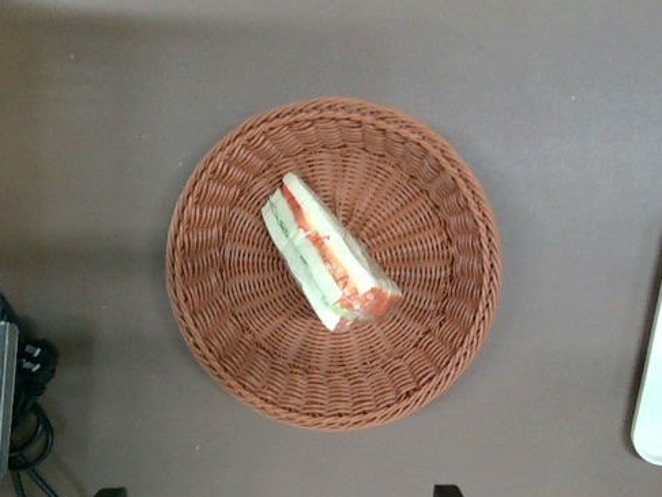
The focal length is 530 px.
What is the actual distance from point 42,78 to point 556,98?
47.7cm

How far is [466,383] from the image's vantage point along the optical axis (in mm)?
521

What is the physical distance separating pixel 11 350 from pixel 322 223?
28.5cm

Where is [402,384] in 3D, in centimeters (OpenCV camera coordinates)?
(6.8, 12.9, 49.0)

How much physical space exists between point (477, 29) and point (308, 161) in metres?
0.194

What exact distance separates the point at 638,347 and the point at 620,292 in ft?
0.201

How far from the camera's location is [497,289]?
45.3 centimetres

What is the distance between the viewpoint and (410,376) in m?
0.491

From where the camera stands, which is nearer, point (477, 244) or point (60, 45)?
point (477, 244)

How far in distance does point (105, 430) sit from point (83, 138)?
296 mm

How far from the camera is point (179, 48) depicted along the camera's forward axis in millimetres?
503

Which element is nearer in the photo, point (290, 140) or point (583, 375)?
point (290, 140)

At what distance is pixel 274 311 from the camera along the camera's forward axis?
0.512 metres

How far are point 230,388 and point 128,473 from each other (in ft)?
0.584

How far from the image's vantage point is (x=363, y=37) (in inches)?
19.37

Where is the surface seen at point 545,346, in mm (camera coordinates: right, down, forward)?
(215, 98, 513)

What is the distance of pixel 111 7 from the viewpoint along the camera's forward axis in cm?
50.3

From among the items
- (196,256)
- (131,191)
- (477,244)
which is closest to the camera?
(477,244)

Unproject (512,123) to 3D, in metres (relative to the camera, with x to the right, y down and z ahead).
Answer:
(0.170, -0.116, 0.492)

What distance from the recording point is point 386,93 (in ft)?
1.626

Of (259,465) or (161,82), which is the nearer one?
(161,82)

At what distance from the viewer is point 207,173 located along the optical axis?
0.456 meters

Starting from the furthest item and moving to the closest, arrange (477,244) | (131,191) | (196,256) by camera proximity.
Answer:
1. (131,191)
2. (196,256)
3. (477,244)
